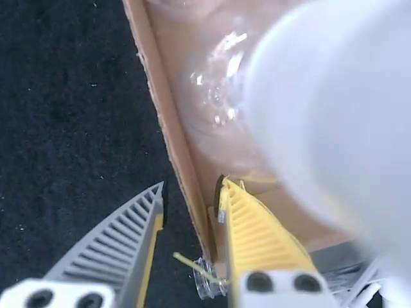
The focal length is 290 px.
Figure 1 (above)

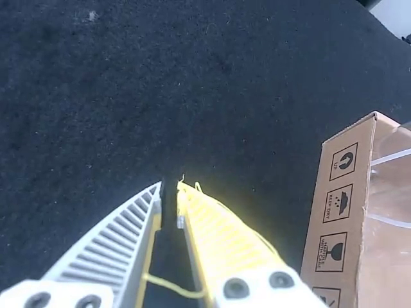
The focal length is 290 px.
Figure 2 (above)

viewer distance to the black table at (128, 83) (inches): 8.2
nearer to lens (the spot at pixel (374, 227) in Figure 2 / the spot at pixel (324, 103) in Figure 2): spot at pixel (374, 227) in Figure 2
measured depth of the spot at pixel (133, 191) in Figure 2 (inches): 7.1
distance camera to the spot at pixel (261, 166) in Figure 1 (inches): 6.1
